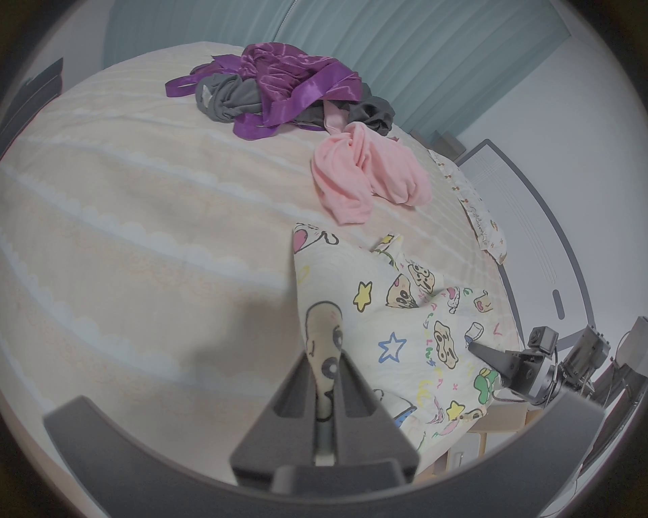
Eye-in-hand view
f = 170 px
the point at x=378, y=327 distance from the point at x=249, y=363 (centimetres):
8.8
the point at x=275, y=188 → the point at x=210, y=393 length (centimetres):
18.5
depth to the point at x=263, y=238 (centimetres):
14.4
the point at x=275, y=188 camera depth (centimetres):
17.6
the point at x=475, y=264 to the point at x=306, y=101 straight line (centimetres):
60.3
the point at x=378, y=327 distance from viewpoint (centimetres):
10.9
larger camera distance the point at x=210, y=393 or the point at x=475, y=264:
point at x=475, y=264
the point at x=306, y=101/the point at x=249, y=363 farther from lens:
point at x=306, y=101
